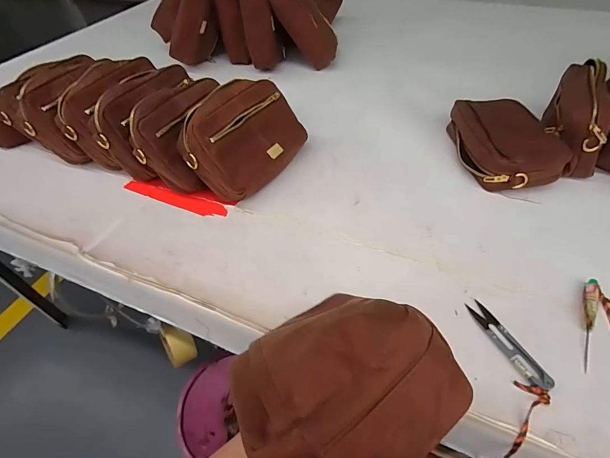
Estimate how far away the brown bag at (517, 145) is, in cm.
52.6
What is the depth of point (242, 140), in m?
0.473
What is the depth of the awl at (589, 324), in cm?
34.9
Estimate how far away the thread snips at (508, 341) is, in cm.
33.7
